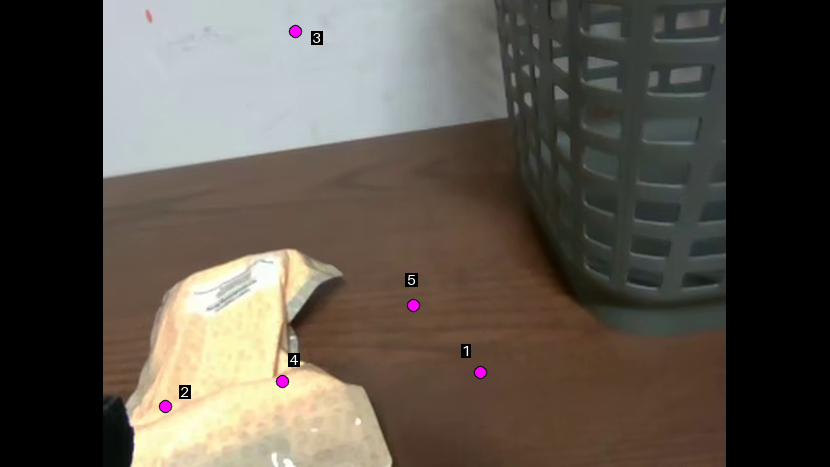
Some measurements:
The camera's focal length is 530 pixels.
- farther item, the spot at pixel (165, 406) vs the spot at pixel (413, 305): the spot at pixel (413, 305)
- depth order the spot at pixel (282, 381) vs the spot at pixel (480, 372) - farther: the spot at pixel (480, 372)
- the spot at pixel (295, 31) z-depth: 54 cm
